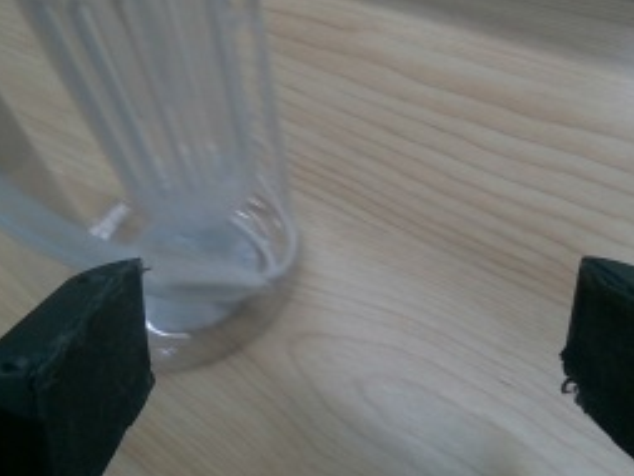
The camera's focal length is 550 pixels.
(1) Which sits in front relative to the camera, the spot at pixel (349,18) or the spot at pixel (422,124)?
Solution: the spot at pixel (422,124)
(2) Is the spot at pixel (429,169) or is the spot at pixel (402,314) the farther one from the camera?
Solution: the spot at pixel (429,169)
(3) Measure how far the spot at pixel (540,289) and the spot at pixel (349,18) are from each other. Report lengths in millimeters.
Solution: 146 mm
(4) what is distance between the spot at pixel (402,314) and the spot at pixel (429,169)
Report lengths in millimeters.
Solution: 55 mm
(5) How far is the spot at pixel (540,181) away from the spot at pixel (422,124)? Report lengths in millimeters.
Solution: 45 mm
(6) Distance of the spot at pixel (281,53) from the lens? Report lengths in millimeters.
Solution: 226 mm
